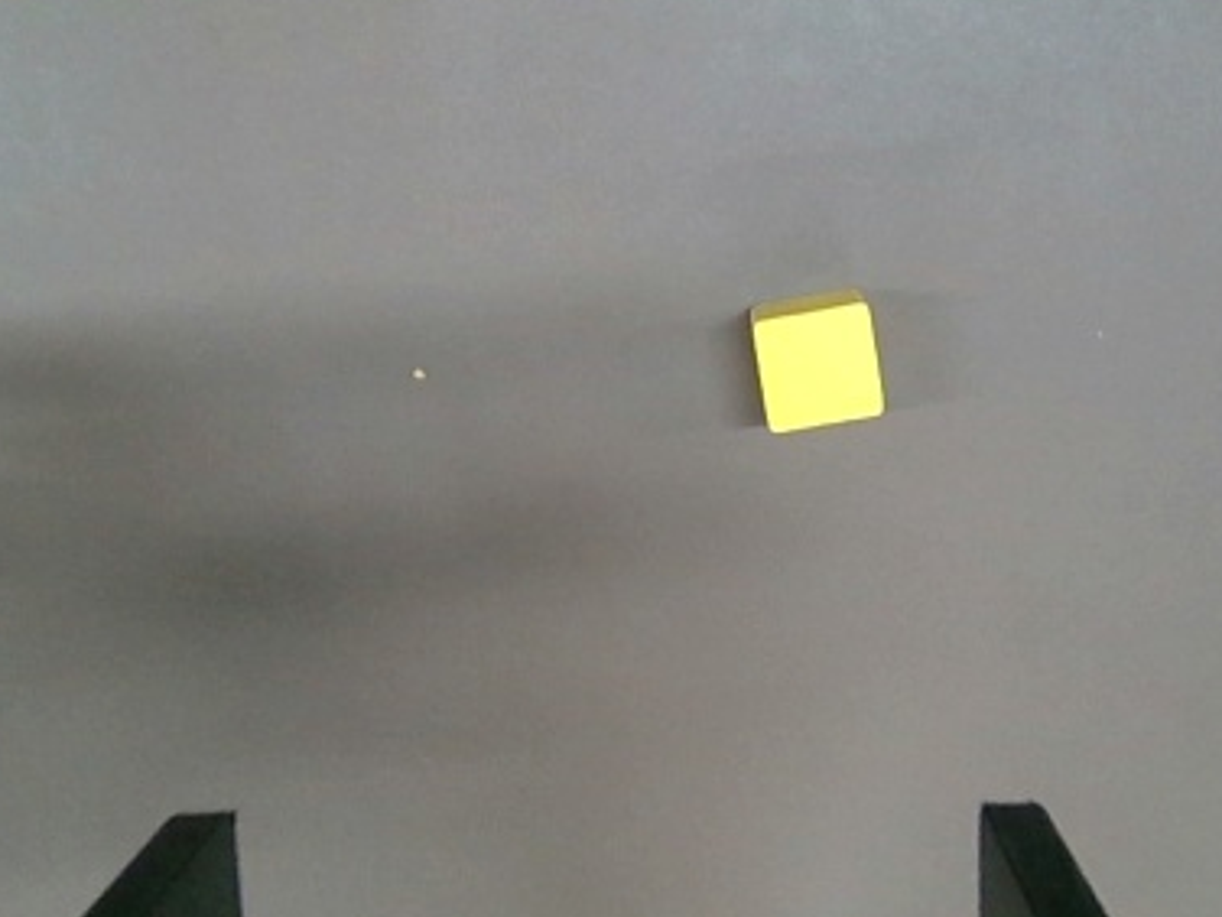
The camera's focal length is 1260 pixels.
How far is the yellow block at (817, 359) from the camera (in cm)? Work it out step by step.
Physical span ≈ 5.6 cm
Opposite edges: (807, 297), (828, 425)
Span in the image = √((828 − 807)² + (425 − 297)²) = 130 px
Distance from the camera = focal length × physical span ÷ span in the image = 1260 × 5.6 ÷ 130 = 54.3 cm
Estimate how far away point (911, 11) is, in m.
0.55
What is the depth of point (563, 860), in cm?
63.5
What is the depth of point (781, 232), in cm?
56.8
